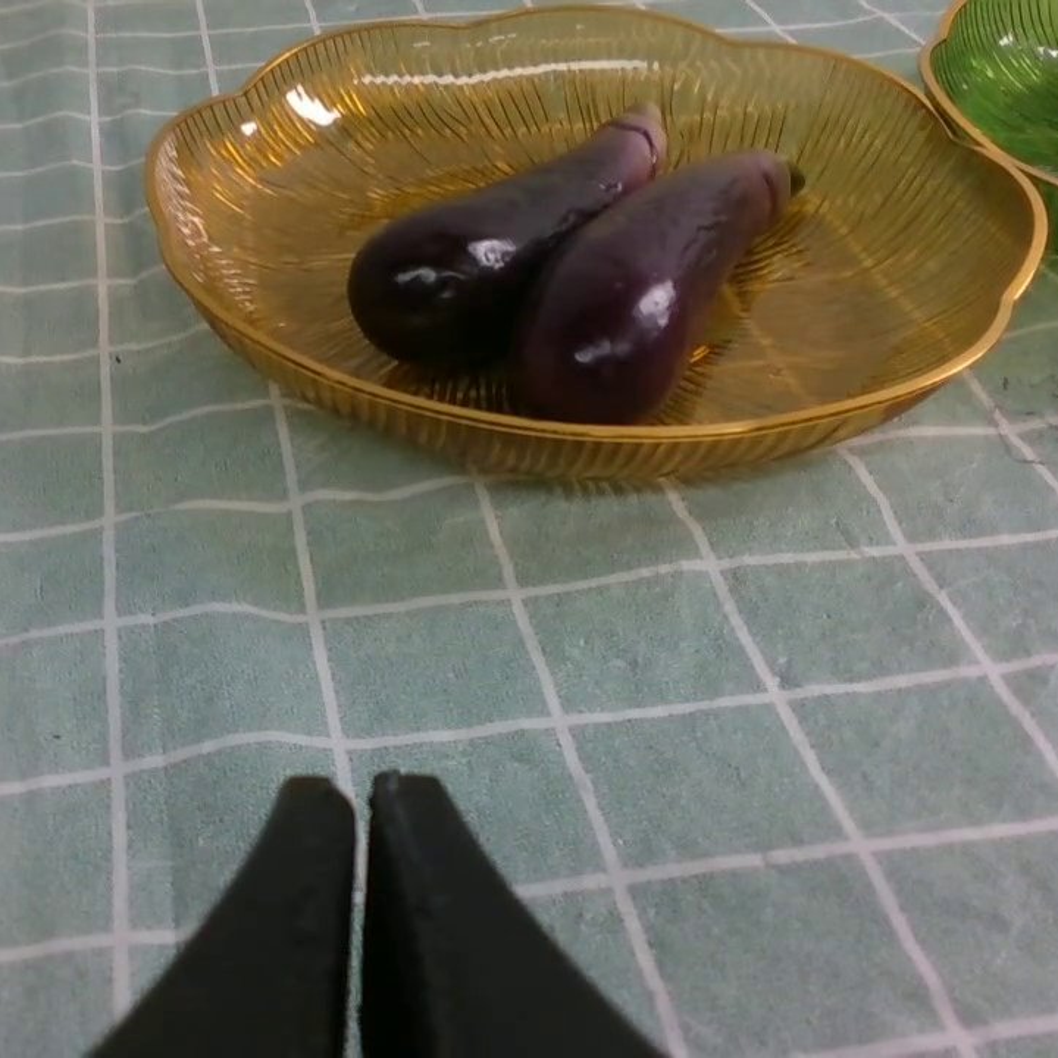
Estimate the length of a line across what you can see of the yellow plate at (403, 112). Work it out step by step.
True size: about 23.3 cm
Opposite edges: (159, 243), (1045, 243)
Size in the image = 1045 - 159 = 886 px
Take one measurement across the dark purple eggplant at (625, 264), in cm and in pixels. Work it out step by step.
True size: about 4.1 cm
Opposite edges: (576, 234), (711, 319)
Size in the image = sqrt((711 - 576)^2 + (319 - 234)^2) = 160 px
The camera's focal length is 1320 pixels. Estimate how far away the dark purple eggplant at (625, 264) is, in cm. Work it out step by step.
Distance from the camera = focal length * true size / size in the image = 1320 * 4.1 / 160 = 33.8 cm
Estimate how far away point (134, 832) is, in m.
0.261
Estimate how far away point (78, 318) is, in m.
0.403
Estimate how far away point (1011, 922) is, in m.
0.244
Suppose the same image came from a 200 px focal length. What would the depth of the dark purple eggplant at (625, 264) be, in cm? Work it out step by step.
Distance from the camera = focal length * true size / size in the image = 200 * 4.1 / 160 = 5.1 cm
